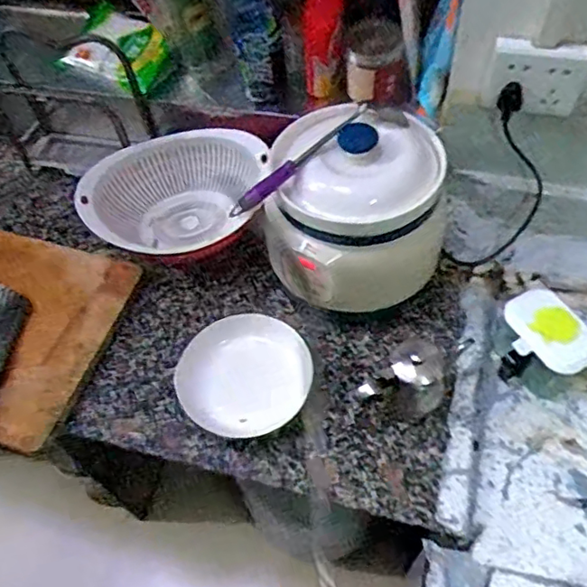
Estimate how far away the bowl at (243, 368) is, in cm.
75.9
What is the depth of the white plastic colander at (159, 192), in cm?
89.4
